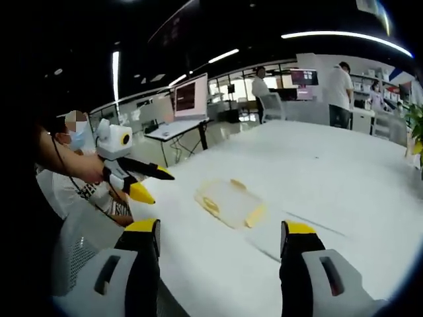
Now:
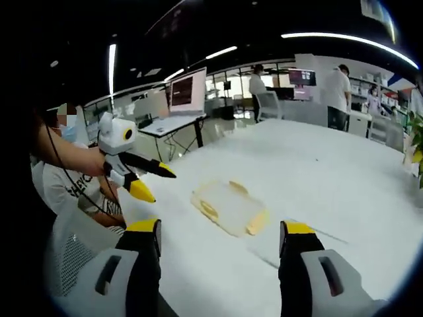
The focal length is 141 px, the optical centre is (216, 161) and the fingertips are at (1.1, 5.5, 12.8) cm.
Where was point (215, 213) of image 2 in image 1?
[217, 208]
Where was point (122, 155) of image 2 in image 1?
[121, 160]
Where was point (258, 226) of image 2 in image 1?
[256, 219]
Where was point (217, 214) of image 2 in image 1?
[218, 209]
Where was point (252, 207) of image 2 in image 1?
[251, 201]
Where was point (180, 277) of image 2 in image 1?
[181, 275]
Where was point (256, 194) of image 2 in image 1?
[254, 190]
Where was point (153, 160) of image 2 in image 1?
[150, 164]
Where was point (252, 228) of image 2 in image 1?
[250, 220]
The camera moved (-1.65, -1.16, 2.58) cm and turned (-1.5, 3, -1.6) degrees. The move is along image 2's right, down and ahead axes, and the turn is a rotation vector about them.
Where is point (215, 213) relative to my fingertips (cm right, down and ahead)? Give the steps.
Same point in image 1: (217, 208)
Lens distortion: small
Corrected for the turn = (217, 208) rotated by (1.5, -3, 1.6) degrees = (208, 204)
Shift in y = 204 - 213 = -9 px, too small to triangulate
Depth by eye ≈ 26.6 cm
Right of the camera ≈ -0.2 cm
Down from the camera ≈ 10.5 cm
Offset = (right, down, depth) - fingertips = (-0.2, 10.5, 26.6) - (1.1, 5.5, 12.8) = (-1.3, 5.0, 13.8) cm
Would closing now pinch that exact spot? no
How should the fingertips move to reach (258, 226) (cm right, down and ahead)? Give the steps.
Same point in image 1: (256, 219)
Lens distortion: too large to triangulate
Depth by eye ≈ 25.1 cm
Right of the camera ≈ 8.4 cm
Down from the camera ≈ 13.2 cm
Offset = (right, down, depth) - fingertips = (8.4, 13.2, 25.1) - (1.1, 5.5, 12.8) = (7.3, 7.7, 12.3) cm
Would closing now pinch that exact spot? no
